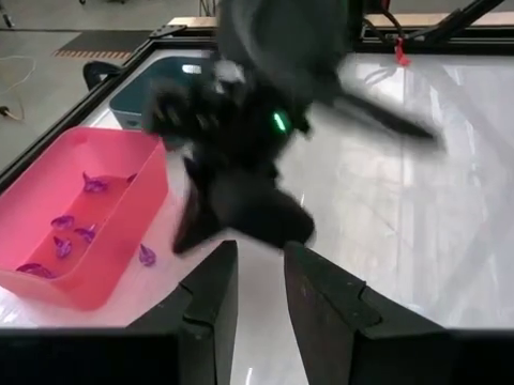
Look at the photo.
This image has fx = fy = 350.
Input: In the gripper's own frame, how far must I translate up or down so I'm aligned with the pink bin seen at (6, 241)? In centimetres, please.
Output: Shift 9.7 cm down.
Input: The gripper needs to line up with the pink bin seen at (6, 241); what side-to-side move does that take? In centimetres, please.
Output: Estimate: 22.3 cm left.
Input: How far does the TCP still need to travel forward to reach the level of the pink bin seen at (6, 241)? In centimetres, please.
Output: The pink bin seen at (6, 241): 19.6 cm.
